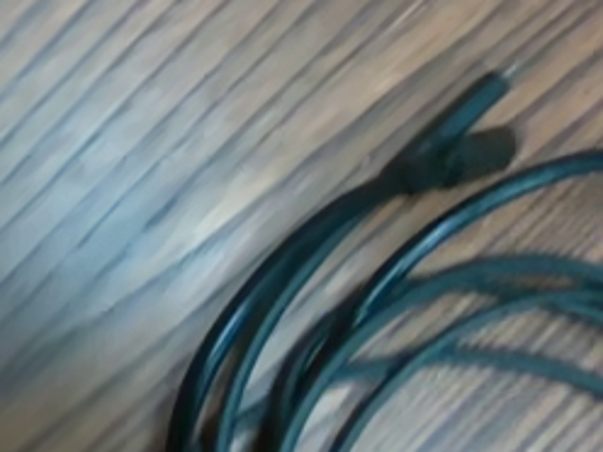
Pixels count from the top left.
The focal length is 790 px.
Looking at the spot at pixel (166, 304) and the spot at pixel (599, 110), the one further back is the spot at pixel (599, 110).
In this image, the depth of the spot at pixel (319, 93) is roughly 18.9 cm.
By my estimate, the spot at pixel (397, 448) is 18.0 cm from the camera.
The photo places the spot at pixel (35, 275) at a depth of 16.3 cm.
